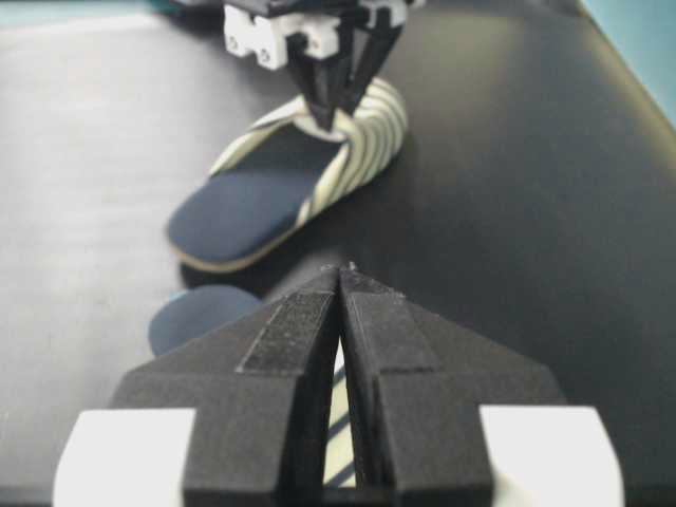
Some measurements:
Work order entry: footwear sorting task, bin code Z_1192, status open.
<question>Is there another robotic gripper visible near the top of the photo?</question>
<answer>Yes, there is.</answer>
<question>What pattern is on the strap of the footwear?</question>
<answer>Dark and cream stripes.</answer>
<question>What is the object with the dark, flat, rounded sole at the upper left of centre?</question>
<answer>It is a slipper.</answer>
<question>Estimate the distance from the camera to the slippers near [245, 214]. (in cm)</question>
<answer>approximately 50.1 centimeters</answer>
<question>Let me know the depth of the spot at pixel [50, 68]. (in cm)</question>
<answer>approximately 69.6 centimeters</answer>
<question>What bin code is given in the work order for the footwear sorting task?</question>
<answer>The bin code is Z_1192.</answer>
